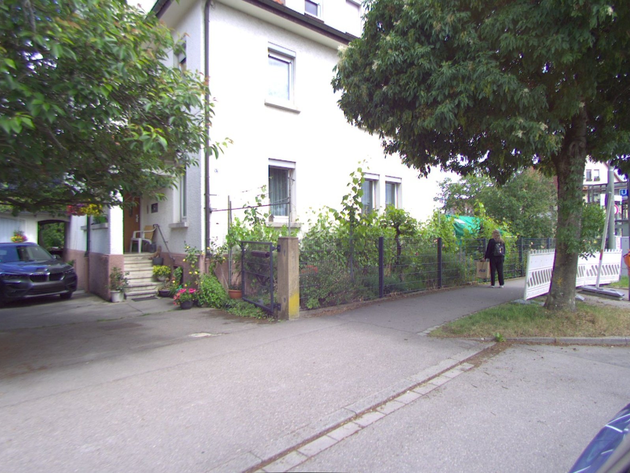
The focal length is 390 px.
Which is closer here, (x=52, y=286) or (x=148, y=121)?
(x=148, y=121)

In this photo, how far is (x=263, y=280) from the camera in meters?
8.81

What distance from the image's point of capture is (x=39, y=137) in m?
4.26

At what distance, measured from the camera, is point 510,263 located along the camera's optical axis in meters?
13.5

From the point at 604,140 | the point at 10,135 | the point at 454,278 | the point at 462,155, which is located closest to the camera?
the point at 10,135

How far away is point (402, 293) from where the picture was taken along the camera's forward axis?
29.9 feet

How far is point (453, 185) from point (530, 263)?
89.9 ft

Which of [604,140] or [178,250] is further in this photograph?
[178,250]

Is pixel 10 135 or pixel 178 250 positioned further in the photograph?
pixel 178 250

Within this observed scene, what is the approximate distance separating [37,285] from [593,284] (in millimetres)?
14901

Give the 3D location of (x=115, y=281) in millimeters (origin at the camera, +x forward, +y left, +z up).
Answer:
(9868, 5093, -1096)

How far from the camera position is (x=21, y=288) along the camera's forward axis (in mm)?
9393

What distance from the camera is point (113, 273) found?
9.89 m

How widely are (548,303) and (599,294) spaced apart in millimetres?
4127

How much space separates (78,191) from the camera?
17.5ft

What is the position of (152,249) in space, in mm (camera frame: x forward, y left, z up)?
(11650, 4891, -369)

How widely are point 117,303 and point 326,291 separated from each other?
18.2 ft

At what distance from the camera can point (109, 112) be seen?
3387mm

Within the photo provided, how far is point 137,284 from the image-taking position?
10.4 m

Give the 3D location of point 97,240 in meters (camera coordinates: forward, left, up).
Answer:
(11.32, 6.40, -0.11)

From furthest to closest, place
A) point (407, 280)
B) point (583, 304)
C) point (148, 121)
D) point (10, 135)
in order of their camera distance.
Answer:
point (407, 280) → point (583, 304) → point (148, 121) → point (10, 135)

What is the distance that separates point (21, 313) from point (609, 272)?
15152 mm

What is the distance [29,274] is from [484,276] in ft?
38.6
